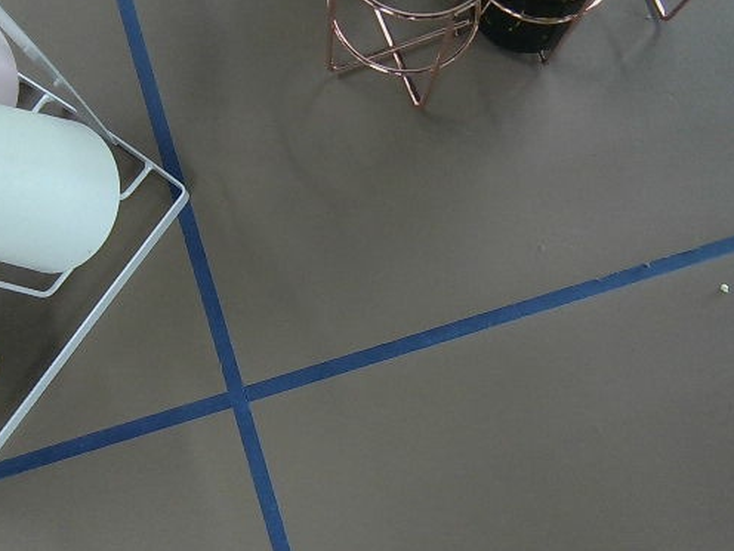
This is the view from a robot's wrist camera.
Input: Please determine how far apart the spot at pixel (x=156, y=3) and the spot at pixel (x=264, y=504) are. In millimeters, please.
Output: 327
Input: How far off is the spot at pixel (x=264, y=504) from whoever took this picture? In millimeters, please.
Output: 406
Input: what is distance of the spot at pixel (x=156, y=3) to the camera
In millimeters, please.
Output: 451
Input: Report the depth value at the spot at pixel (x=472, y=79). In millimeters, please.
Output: 459
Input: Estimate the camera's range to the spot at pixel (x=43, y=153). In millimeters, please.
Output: 293
